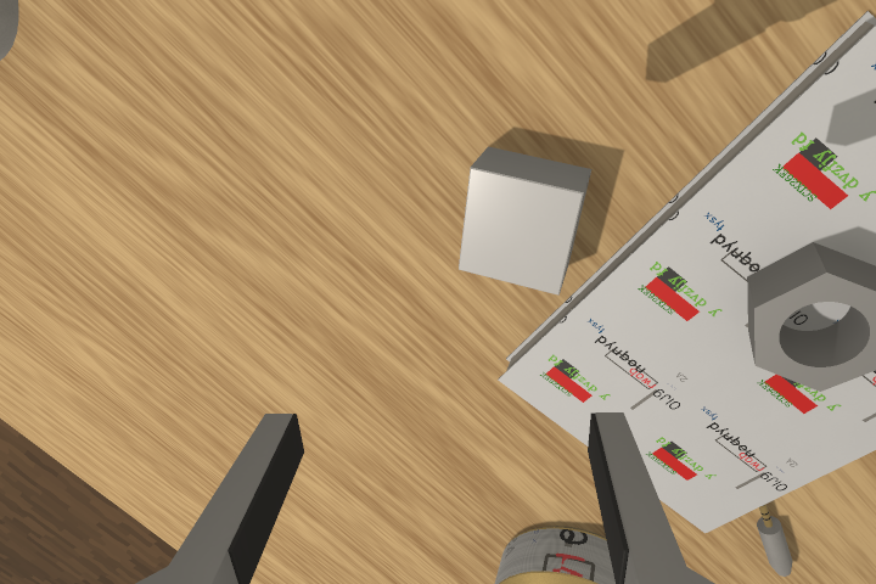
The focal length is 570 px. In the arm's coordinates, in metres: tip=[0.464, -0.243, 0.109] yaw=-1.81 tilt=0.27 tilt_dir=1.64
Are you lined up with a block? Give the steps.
Block: pixel (522, 218)
Where the gripper would land: (540, 221)
Gap right in the image ≈ -0.006 m
Gap up in the image ≈ 0.001 m
Image right, in the arm's axes = (cos(yaw), sin(yaw)) = (cos(-1.81), sin(-1.81)) = (-0.237, -0.972)
Image up, in the arm's axes = (-sin(yaw), cos(yaw)) = (0.972, -0.237)
Move = gap right · image right + gap up · image up = -0.006 · (-0.237, -0.972) + 0.001 · (0.972, -0.237) = (0.002, 0.006) m
Target = tip + move = (0.464, -0.243) + (0.002, 0.006) = (0.466, -0.237) m
Length of the move = √(0.002² + 0.006²) = 0.006 m
Lined up (within 0.02 m)? 0.006 < 0.02, so yes
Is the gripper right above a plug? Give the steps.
Plug: pixel (774, 543)
Where the gripper would land: (540, 221)
Gap right in the image ≈ 0.111 m
Gap up in the image ≈ -0.155 m
Image right, in the arm's axes = (cos(yaw), sin(yaw)) = (cos(-1.81), sin(-1.81)) = (-0.237, -0.972)
Image up, in the arm's axes = (-sin(yaw), cos(yaw)) = (0.972, -0.237)
Move = gap right · image right + gap up · image up = 0.111 · (-0.237, -0.972) + (-0.155) · (0.972, -0.237) = (-0.177, -0.071) m
Target = tip + move = (0.464, -0.243) + (-0.177, -0.071) = (0.287, -0.314) m
Length of the move = √((-0.177)² + (-0.071)²) = 0.191 m
Lined up (within 0.02 m)? 0.191 ≥ 0.02, so no
